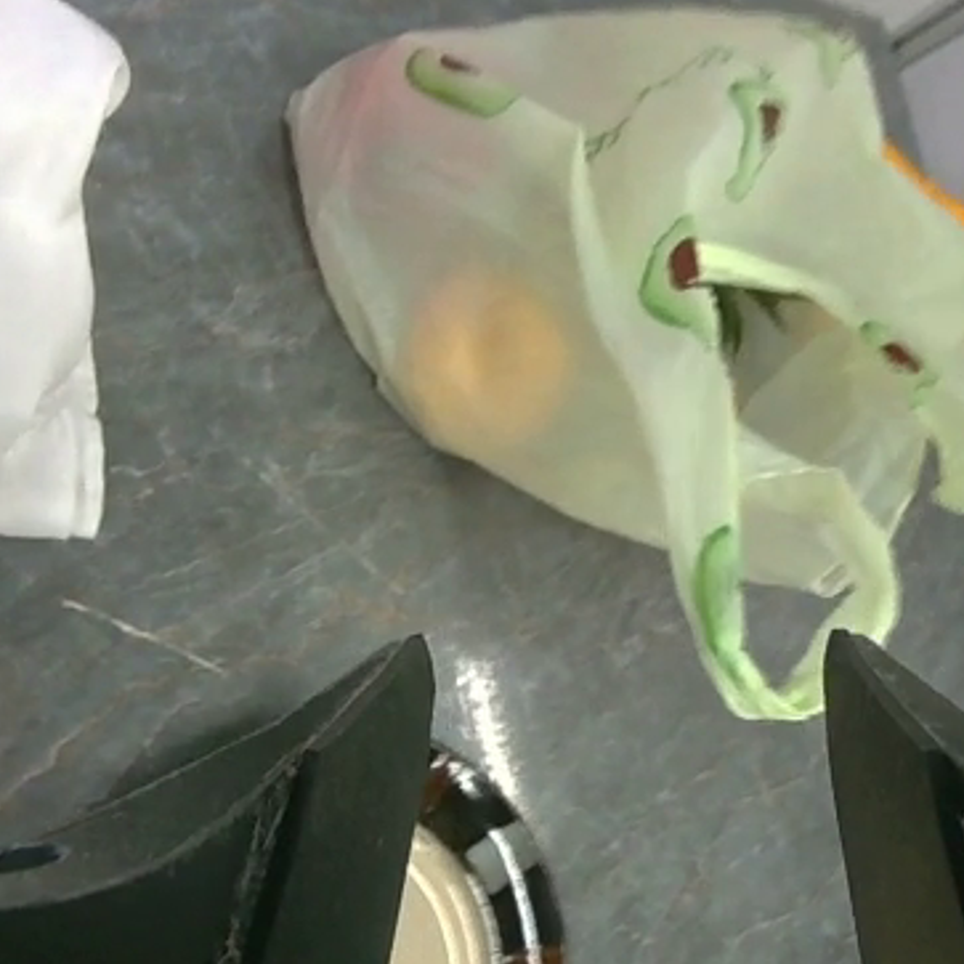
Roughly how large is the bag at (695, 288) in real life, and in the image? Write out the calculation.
Real size ≈ 33.5 cm
Edges: (410, 35), (915, 483)
Apparent size = sqrt((915 - 410)^2 + (483 - 35)^2) = 675 px
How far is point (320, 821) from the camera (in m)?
0.100
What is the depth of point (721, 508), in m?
0.326
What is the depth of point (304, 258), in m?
0.480
